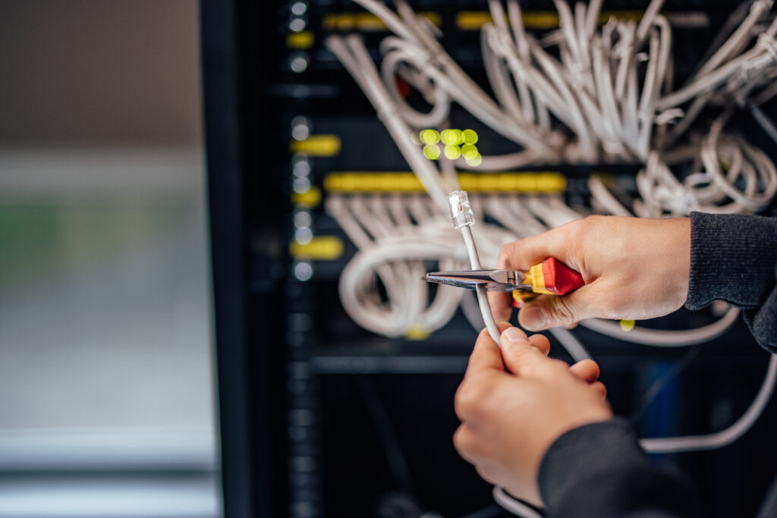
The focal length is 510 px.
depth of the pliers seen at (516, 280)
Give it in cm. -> 29.3cm or so.
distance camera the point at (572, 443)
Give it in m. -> Around 0.208m.
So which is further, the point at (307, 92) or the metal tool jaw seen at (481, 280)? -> The point at (307, 92) is farther.
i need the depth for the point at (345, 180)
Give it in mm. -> The camera is 439mm from the point at (345, 180).
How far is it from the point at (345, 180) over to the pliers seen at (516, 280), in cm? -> About 19.9cm, straight-line.
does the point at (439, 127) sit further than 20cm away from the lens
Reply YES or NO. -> YES
